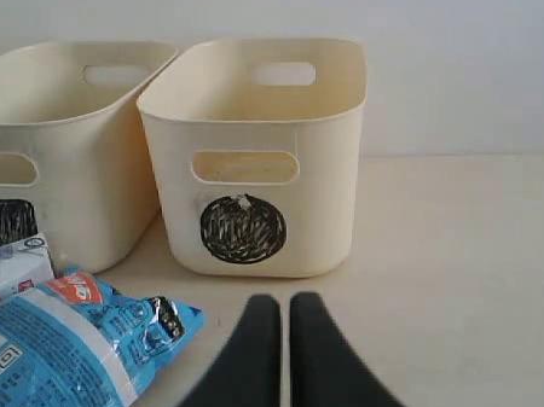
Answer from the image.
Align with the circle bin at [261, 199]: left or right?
Left.
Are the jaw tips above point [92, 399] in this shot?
Yes.
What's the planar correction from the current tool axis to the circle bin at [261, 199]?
0.6 in left, 4.0 in down.
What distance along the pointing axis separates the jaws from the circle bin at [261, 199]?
~12.2 in.
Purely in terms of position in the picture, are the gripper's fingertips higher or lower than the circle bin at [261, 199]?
Lower.
